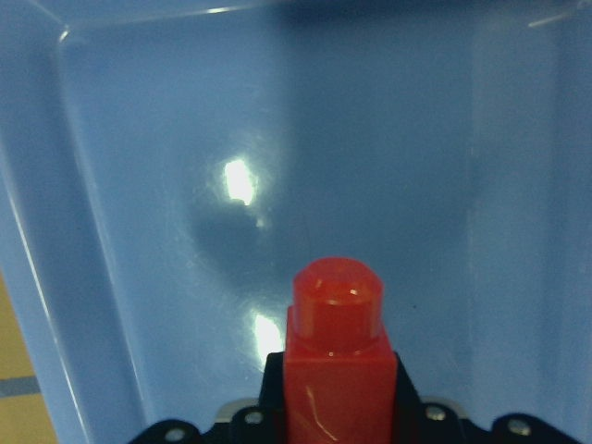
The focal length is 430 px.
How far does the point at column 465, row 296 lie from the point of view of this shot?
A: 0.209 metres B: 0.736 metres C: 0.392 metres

A

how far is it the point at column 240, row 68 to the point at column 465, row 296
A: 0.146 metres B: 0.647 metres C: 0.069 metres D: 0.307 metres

A

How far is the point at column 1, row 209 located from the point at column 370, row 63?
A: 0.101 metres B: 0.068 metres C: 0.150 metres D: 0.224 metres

C

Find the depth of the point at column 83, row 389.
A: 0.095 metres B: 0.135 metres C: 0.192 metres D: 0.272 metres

C

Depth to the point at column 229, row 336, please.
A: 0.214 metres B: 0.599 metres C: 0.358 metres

A

